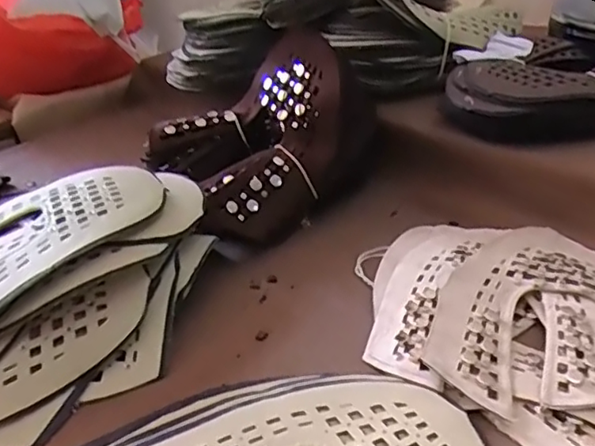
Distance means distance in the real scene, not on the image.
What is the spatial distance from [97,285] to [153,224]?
0.231 ft

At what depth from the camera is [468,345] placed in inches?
17.74

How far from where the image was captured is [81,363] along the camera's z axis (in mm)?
461

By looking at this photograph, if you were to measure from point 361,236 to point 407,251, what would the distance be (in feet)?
0.244

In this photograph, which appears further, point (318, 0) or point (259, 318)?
point (318, 0)

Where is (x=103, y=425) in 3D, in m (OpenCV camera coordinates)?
(-0.138, 0.144, 0.429)

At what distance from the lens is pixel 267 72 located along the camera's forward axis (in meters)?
0.673

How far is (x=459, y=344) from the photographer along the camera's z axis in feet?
1.475

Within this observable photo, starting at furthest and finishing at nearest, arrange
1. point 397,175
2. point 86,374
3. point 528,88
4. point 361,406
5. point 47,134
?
point 47,134 > point 397,175 > point 528,88 > point 86,374 > point 361,406

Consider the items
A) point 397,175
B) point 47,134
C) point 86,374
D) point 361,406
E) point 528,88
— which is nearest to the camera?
point 361,406

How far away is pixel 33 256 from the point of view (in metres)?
0.475

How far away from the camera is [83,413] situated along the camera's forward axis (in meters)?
0.445

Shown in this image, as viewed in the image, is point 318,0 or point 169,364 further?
point 318,0

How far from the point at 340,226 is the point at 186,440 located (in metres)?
0.300

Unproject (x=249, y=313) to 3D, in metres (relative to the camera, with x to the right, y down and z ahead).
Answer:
(-0.041, 0.078, 0.520)

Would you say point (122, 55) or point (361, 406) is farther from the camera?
point (122, 55)

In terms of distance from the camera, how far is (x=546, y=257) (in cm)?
53.3

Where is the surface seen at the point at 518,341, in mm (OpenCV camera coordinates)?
(172, 92, 468)

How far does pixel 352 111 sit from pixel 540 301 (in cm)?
27.6

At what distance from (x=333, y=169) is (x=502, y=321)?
24.7cm

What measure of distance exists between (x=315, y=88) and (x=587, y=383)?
38.0 centimetres

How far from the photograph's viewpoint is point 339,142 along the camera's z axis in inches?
24.97

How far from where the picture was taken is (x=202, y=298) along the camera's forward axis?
20.97 inches
